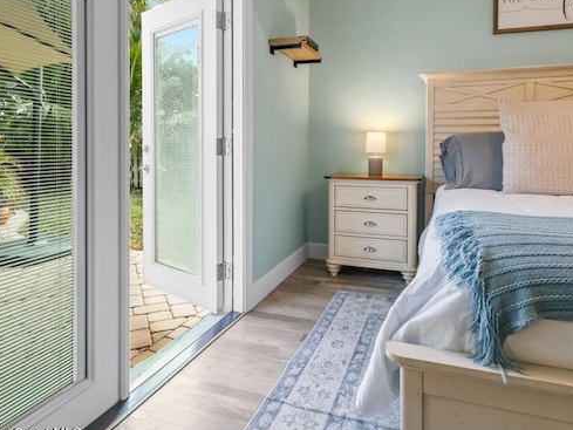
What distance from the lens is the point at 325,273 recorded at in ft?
10.5

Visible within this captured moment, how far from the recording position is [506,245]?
97 cm

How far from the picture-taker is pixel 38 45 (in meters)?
1.22

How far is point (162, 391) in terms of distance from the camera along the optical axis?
1.67m

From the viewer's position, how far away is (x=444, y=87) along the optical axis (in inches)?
118

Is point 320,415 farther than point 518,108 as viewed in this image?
No

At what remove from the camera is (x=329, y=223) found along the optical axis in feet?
10.4

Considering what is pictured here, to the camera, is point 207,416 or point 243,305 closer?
point 207,416

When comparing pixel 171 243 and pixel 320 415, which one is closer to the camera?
pixel 320 415

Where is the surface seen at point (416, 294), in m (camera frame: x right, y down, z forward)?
(0.35, 0.21, 1.09)

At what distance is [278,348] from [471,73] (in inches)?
92.1

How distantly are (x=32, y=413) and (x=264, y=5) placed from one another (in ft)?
7.94

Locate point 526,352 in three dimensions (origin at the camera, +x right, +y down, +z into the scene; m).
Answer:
(0.54, 0.31, 0.91)

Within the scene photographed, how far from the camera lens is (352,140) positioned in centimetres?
344

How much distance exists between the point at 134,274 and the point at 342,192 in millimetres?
1751

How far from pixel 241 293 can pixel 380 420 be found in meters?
1.19

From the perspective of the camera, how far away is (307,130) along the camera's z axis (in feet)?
11.6

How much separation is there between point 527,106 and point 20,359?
264 centimetres

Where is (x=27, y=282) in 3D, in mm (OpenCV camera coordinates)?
(-776, 203, 1256)

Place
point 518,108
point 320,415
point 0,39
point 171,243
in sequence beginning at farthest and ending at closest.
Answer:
point 171,243 > point 518,108 > point 320,415 > point 0,39

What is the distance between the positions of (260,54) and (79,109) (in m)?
1.47

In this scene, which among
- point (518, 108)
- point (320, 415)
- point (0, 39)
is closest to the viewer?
point (0, 39)

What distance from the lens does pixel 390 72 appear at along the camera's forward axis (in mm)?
3257
